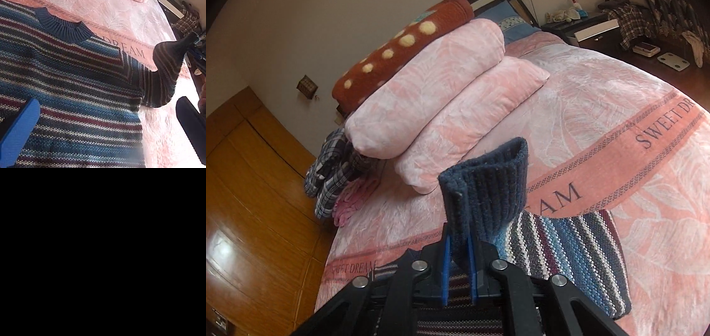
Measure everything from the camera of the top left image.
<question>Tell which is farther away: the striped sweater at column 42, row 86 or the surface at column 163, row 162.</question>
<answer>That's the surface at column 163, row 162.</answer>
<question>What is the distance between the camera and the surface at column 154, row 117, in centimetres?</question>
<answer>Close to 53.5cm.</answer>
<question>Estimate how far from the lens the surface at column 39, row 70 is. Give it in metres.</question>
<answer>Its depth is about 0.357m.</answer>
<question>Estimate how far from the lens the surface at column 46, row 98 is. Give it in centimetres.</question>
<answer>The depth is 34.9cm.</answer>
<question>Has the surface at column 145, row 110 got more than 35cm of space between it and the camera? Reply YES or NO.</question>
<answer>YES</answer>
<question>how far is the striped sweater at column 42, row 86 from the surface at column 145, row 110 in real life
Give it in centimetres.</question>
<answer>About 33.0cm, straight-line.</answer>
